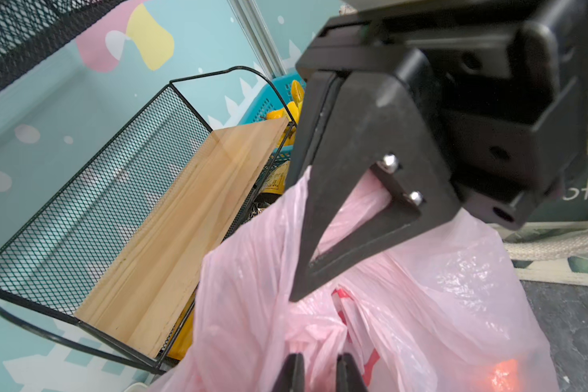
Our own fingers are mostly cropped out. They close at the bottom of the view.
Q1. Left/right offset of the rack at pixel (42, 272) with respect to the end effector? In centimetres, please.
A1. About 33.8 cm left, I think.

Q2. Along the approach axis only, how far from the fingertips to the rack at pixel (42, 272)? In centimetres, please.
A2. It's 21.1 cm.

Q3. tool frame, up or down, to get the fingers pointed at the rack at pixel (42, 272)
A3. The gripper should go down.

